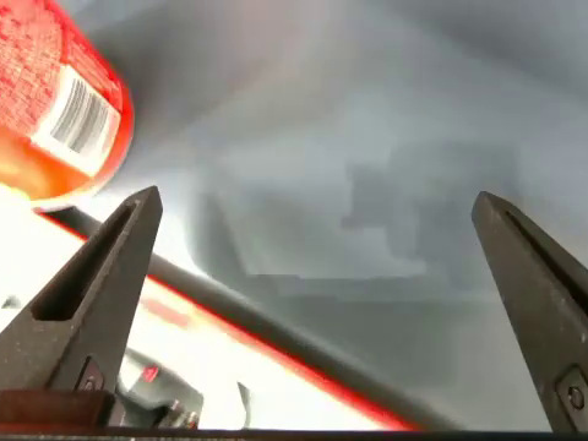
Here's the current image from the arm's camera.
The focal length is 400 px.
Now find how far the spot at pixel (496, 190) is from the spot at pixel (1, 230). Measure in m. Estimated: 0.199 meters.
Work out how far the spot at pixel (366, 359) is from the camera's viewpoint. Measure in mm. It's 151 millimeters away.
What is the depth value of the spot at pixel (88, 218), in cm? It's roughly 16.1 centimeters from the lens.
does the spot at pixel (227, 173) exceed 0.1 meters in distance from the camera yes
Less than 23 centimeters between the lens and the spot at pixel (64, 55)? yes
